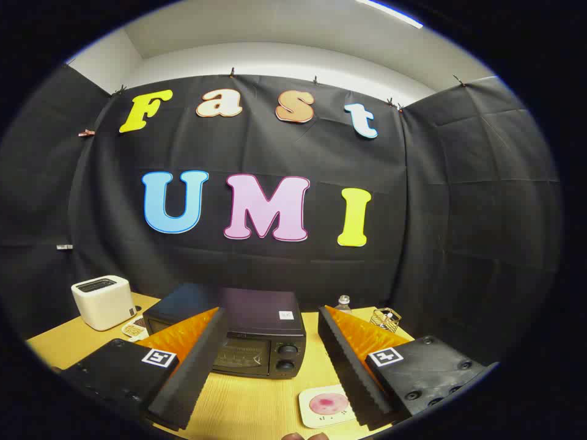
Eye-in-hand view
Question: Which is farther out, the point at [372, 143] or the point at [189, 227]?
Answer: point at [372, 143]

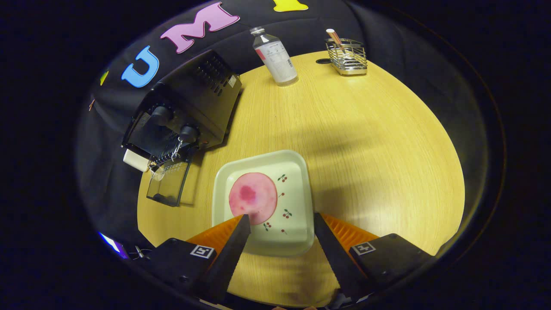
Question: Which is farther out, the point at [273, 190] or the point at [304, 104]?
Answer: point at [304, 104]

